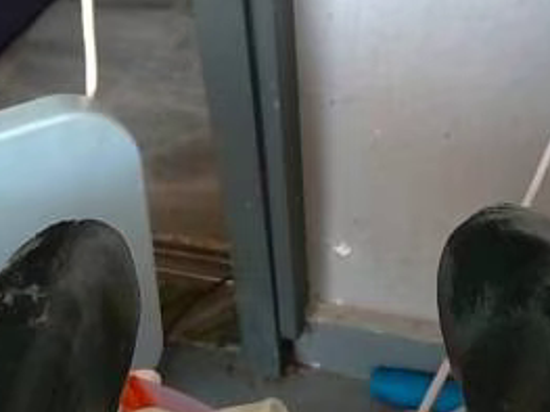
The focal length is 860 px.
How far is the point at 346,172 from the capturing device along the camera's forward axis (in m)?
0.92

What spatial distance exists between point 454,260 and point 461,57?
727 mm

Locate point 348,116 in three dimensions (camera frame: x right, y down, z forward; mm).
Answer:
(75, -92, 876)

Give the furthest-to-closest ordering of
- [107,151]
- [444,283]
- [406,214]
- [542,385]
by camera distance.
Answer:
[406,214]
[107,151]
[444,283]
[542,385]

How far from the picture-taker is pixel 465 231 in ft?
0.33

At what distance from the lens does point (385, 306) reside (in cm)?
103.4

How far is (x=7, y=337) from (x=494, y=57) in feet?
2.50

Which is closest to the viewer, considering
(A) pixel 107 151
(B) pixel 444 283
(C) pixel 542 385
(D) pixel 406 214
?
(C) pixel 542 385

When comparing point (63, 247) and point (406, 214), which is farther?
point (406, 214)

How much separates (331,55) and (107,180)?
17.50 inches

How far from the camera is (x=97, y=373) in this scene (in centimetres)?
8.1

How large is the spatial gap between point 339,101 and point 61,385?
812 mm

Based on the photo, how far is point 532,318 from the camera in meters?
0.08

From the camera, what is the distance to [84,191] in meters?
0.43

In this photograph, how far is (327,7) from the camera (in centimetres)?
80.7

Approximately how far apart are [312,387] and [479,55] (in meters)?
0.48

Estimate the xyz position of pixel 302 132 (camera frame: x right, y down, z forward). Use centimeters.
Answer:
(2.9, -7.8, 90.8)

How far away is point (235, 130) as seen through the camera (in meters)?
0.87

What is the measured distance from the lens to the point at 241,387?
3.492ft

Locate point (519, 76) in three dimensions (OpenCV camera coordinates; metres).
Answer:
(0.225, -0.119, 0.789)

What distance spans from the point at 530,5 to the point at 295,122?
0.26 m

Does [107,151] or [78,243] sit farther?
[107,151]
